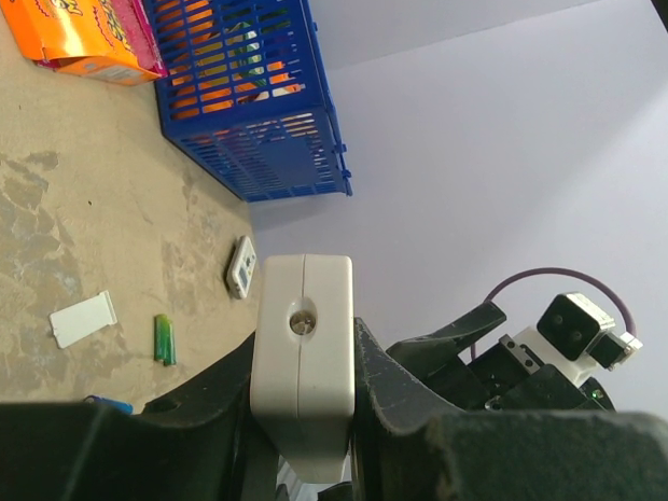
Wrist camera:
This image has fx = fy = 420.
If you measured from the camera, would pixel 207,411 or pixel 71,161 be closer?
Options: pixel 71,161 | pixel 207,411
pixel 207,411
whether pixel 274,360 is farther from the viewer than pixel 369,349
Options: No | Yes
No
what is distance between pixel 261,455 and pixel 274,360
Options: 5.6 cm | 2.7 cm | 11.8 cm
2.7 cm
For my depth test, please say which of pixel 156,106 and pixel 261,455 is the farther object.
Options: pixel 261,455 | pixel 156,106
pixel 156,106
